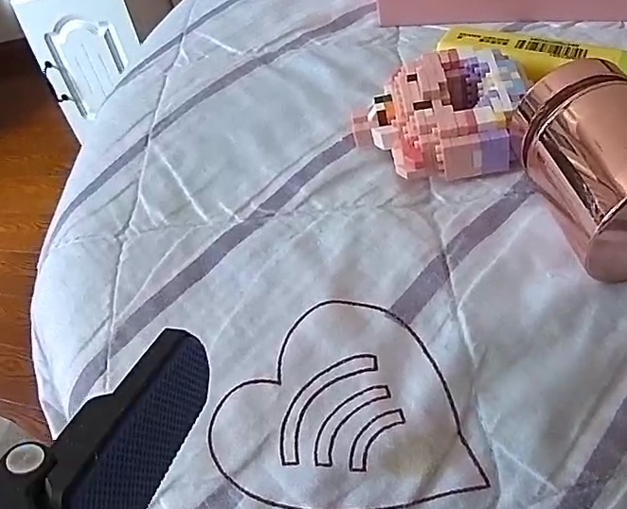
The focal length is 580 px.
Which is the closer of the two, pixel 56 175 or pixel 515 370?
pixel 515 370

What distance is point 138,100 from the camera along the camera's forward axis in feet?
0.82

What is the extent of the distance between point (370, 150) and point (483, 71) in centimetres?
4.8

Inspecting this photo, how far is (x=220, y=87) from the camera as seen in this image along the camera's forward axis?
24.1cm

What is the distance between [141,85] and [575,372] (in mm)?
220

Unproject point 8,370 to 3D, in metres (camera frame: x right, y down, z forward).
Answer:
(-0.633, 0.253, 1.069)

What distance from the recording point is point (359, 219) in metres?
0.18

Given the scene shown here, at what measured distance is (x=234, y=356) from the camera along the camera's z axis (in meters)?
0.16

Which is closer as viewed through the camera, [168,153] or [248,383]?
[248,383]

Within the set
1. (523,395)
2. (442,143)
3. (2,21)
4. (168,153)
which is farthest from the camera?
(2,21)

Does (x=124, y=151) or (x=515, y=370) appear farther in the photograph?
(x=124, y=151)

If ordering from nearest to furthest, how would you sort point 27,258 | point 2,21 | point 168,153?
point 168,153 < point 27,258 < point 2,21

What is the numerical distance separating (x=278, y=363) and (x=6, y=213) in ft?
4.72

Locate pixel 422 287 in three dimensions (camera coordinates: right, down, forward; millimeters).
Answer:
(31, 9, 164)

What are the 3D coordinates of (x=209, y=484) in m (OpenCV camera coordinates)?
(-0.029, 0.060, 0.142)

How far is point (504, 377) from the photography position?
0.14 m

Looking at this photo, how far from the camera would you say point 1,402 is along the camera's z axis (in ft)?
3.36

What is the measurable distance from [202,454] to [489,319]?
0.281ft

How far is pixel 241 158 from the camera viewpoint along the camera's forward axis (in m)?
0.21

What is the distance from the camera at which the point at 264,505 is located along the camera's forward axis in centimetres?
13.6

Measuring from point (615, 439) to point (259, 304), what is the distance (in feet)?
0.34

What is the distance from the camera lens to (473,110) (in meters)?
0.18

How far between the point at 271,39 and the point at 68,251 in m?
0.13
